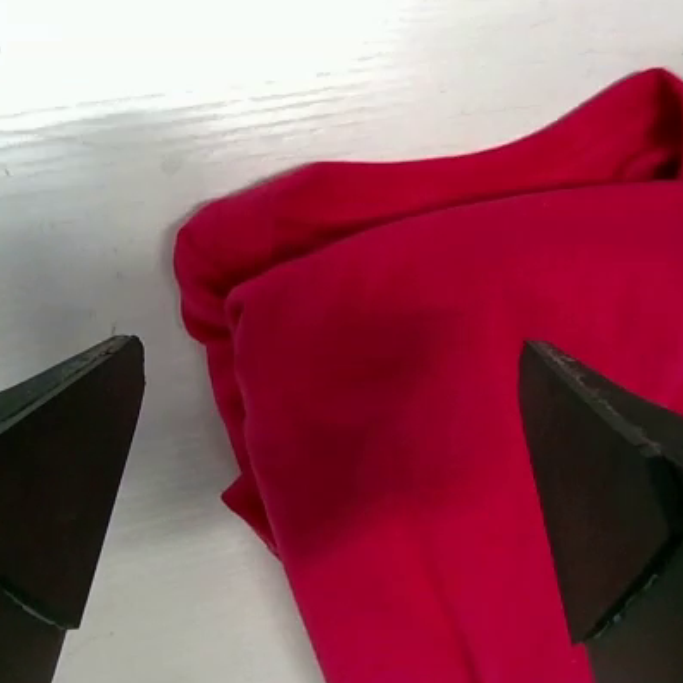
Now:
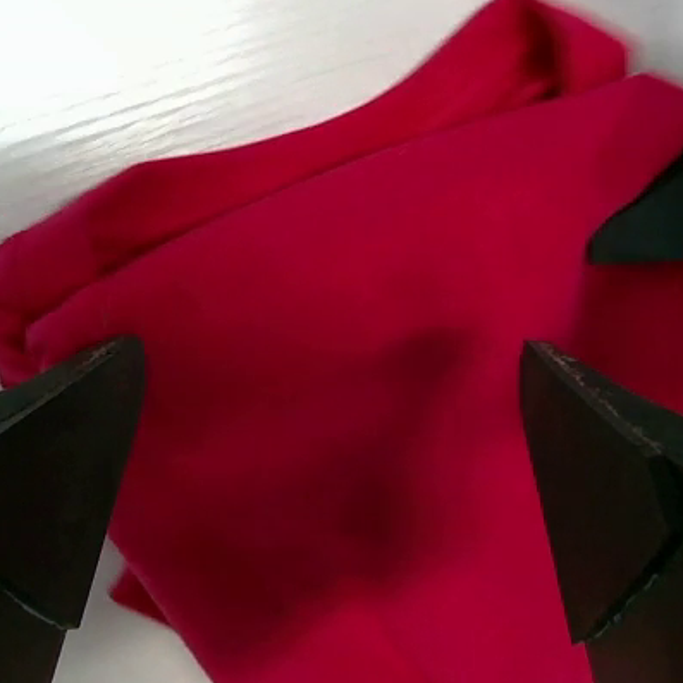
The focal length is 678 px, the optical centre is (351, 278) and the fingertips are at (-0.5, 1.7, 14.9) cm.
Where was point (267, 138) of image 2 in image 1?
[421, 159]
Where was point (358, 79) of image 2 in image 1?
[506, 123]
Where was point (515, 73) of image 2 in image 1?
[643, 139]
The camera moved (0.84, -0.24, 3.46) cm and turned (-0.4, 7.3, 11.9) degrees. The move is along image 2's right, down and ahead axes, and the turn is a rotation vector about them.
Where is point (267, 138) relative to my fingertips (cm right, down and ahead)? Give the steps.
In image 1: (421, 159)
Lens distortion: small
Corrected for the turn = (421, 159) rotated by (0.4, -7.3, -11.9) degrees = (309, 152)
Shift in x = 309 - 267 = 42 px
Pixels from centre = 309 - 351 = -42 px
Depth = (focal length * move right - pixels from centre * move ahead) / shift = (678 * 0.84 - (-42) * 3.46) / 42 = (569.52 - (-145.32)) / 42 = 714.84 / 42 = 17.0 cm
Right of the camera = (x - centre x) * depth / focal length = (267 - 351) * 17.0 / 678 = -2.1 cm
Down from the camera = (y - centre y) * depth / focal length = (138 - 278) * 17.0 / 678 = -3.5 cm
Offset = (right, down, depth) - fingertips = (-2.1, -3.5, 17.0) - (-0.5, 1.7, 14.9) = (-1.6, -5.2, 2.1) cm
Between the fingers? no
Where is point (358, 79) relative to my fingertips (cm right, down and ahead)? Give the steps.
In image 1: (506, 123)
Lens distortion: small
Corrected for the turn = (506, 123) rotated by (0.4, -7.3, -11.9) degrees = (383, 101)
Shift in x = 383 - 358 = 25 px
Pixels from centre = 383 - 351 = 32 px
Depth = (focal length * move right - pixels from centre * move ahead) / shift = (678 * 0.84 - 32 * 3.46) / 25 = (569.52 - 110.72) / 25 = 458.8 / 25 = 18.4 cm
Right of the camera = (x - centre x) * depth / focal length = (358 - 351) * 18.4 / 678 = 0.2 cm
Down from the camera = (y - centre y) * depth / focal length = (79 - 278) * 18.4 / 678 = -5.4 cm
Offset = (right, down, depth) - fingertips = (0.2, -5.4, 18.4) - (-0.5, 1.7, 14.9) = (0.7, -7.1, 3.5) cm
Between the fingers? no
